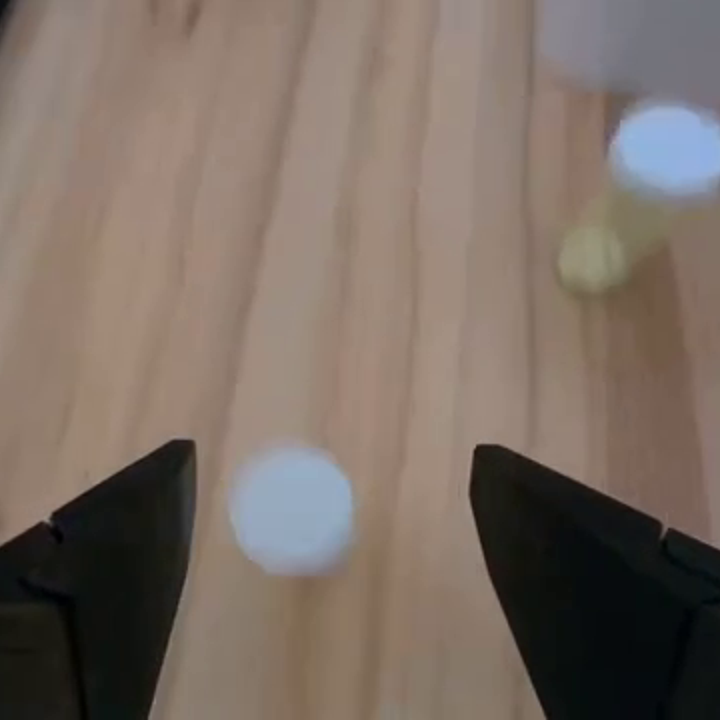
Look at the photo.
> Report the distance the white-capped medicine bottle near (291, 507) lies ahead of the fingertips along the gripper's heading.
2.1 cm
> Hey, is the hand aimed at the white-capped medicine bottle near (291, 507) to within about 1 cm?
no
